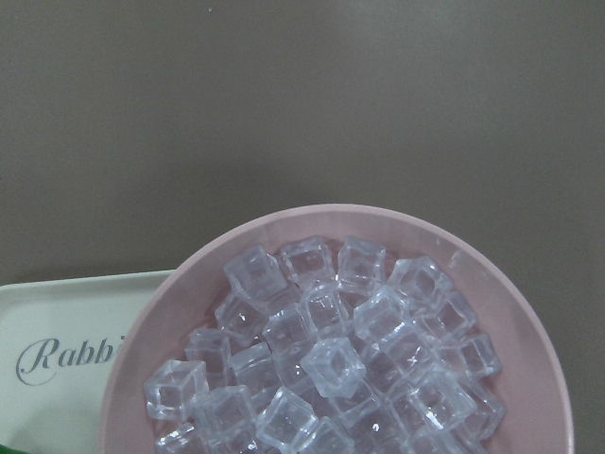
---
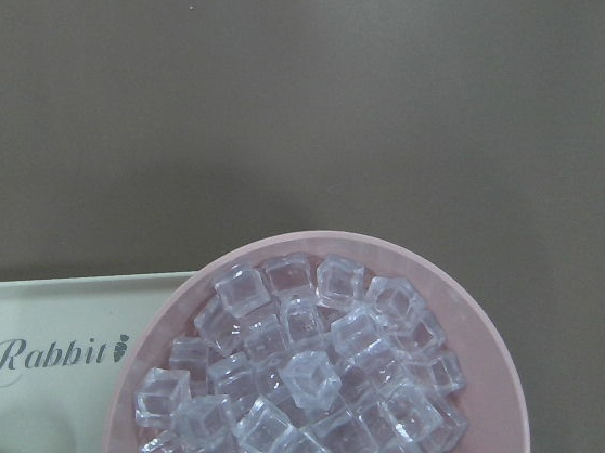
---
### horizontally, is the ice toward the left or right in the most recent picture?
left

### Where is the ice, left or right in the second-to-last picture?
left

